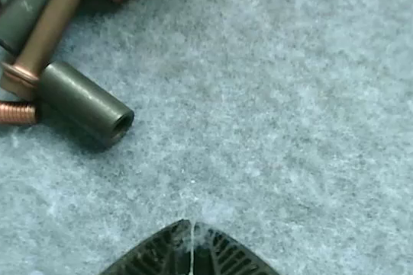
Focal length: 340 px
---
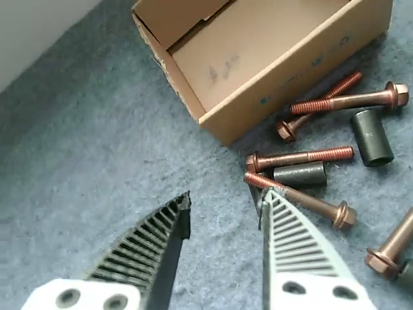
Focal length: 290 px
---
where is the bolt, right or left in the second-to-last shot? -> left
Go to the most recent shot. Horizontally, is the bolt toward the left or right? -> right
